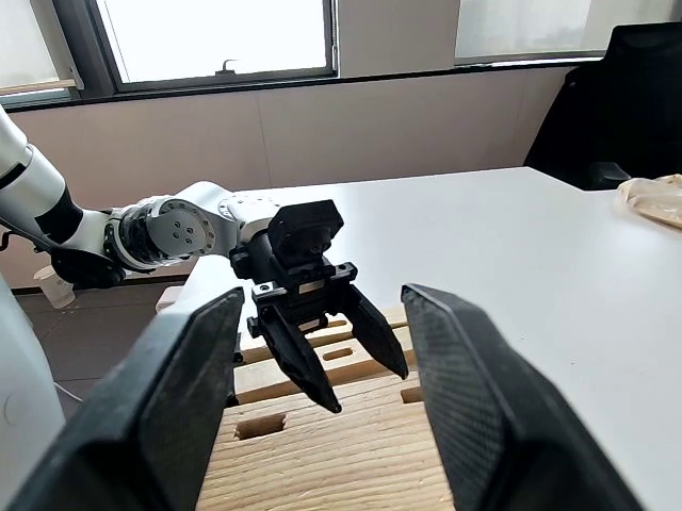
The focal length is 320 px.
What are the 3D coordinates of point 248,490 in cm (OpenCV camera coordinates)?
(-5.6, 14.2, 21.2)

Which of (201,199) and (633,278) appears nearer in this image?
(201,199)

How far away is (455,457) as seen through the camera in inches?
2.78

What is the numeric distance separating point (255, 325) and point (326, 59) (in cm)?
136.6

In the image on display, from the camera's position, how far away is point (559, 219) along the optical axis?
0.568 m

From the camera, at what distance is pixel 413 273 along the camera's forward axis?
1.504 ft

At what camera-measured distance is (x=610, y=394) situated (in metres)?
0.279

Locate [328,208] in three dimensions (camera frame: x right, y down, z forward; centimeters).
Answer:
(-0.4, -4.4, 21.7)

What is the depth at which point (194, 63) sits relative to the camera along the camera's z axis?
1.262 m

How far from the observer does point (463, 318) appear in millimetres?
73

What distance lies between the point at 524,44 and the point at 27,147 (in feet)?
5.527

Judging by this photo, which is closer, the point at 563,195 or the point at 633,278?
the point at 633,278

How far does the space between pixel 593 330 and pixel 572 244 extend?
0.676 ft

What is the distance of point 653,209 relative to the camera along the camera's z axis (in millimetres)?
547

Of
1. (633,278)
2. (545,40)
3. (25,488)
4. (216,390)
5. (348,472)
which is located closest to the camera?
(25,488)

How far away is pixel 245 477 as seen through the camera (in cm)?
21.9

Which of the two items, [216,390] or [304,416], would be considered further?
[304,416]

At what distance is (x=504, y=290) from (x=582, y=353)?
4.45 inches

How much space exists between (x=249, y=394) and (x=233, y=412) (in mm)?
23

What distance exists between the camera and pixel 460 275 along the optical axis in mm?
446

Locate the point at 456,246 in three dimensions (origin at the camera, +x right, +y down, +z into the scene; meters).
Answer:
(0.193, -0.043, 0.511)

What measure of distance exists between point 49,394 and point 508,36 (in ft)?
5.697

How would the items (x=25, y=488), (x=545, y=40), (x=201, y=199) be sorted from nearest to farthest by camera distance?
(x=25, y=488) < (x=201, y=199) < (x=545, y=40)
